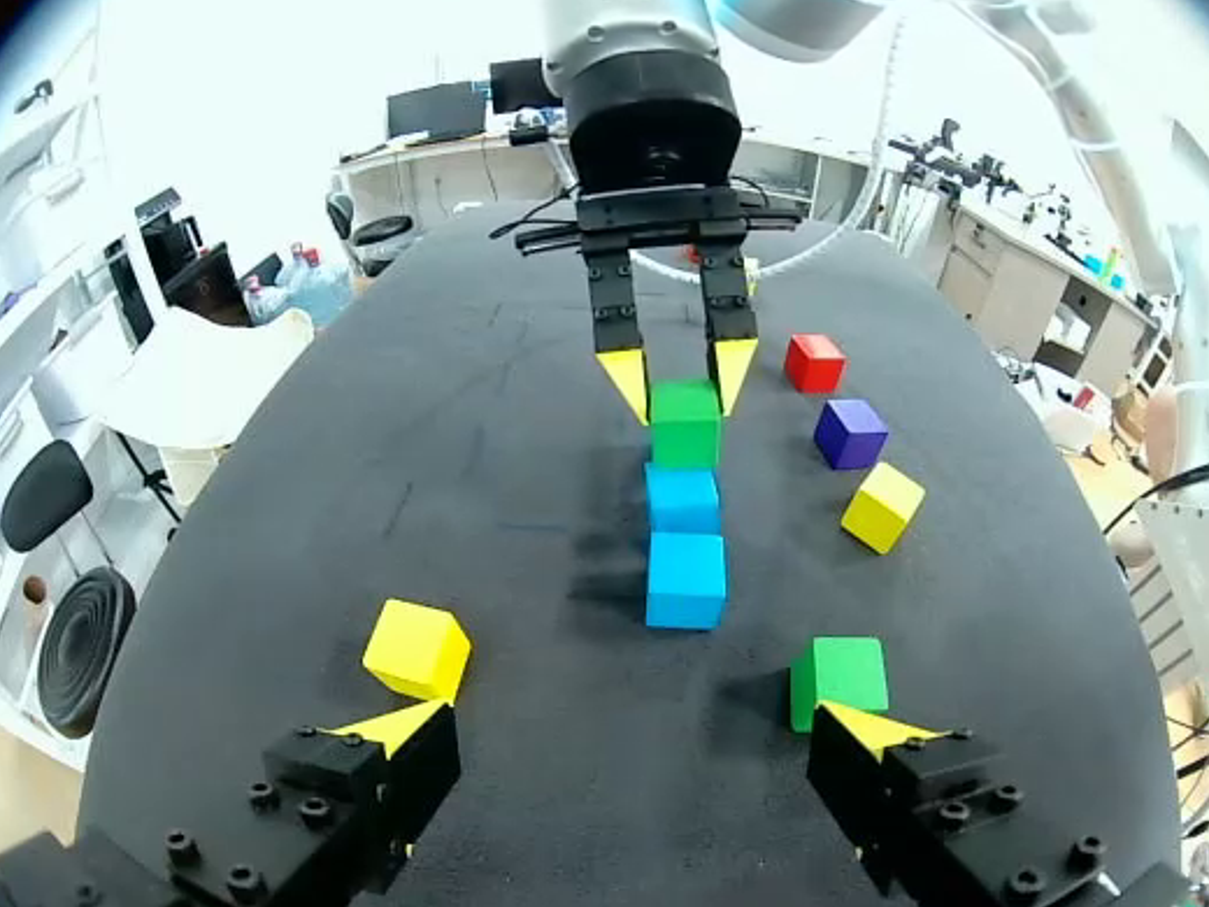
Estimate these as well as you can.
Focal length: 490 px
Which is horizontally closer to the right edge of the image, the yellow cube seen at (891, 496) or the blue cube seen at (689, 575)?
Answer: the yellow cube
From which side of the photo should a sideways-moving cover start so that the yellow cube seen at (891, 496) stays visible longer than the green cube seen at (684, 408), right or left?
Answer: left
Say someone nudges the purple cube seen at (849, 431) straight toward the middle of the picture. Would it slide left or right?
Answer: left
